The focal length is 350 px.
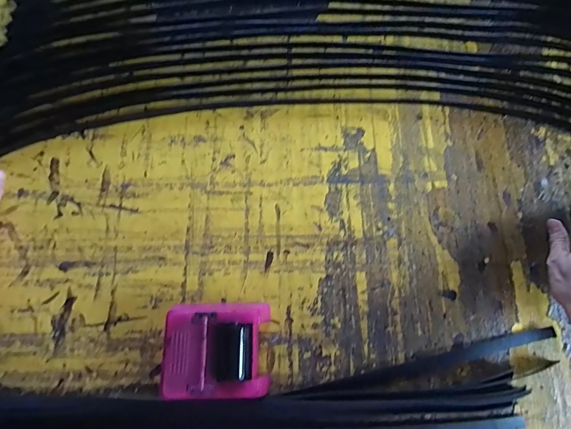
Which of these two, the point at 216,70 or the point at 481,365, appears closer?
the point at 481,365

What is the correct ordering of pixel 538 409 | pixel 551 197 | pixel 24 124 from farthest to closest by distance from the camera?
pixel 24 124 → pixel 551 197 → pixel 538 409

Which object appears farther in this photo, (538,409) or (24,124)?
(24,124)

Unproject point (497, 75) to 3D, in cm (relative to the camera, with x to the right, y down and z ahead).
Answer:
(30.9, -20.2, 48.4)

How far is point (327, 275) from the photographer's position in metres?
0.419

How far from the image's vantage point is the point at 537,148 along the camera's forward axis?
1.461 ft

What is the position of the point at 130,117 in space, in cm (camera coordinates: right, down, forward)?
(-21.7, -13.7, 50.1)

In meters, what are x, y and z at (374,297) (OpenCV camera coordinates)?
(0.107, 0.099, 0.408)

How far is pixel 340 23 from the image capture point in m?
0.531

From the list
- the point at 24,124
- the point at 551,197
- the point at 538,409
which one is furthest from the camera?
the point at 24,124

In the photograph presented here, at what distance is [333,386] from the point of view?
1.263ft

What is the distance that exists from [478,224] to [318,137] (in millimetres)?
238

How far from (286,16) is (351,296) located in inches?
17.05

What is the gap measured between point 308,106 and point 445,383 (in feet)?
1.269

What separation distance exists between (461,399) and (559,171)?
31.6 cm

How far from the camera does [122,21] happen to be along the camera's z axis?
54.1 centimetres

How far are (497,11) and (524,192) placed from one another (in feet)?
0.975

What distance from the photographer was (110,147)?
19.23 inches

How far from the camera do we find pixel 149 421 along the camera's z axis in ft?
1.283

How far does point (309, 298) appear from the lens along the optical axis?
41.3 cm

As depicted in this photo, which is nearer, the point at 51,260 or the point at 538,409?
the point at 538,409

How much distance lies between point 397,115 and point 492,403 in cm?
36.8

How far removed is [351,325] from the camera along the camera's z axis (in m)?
0.402
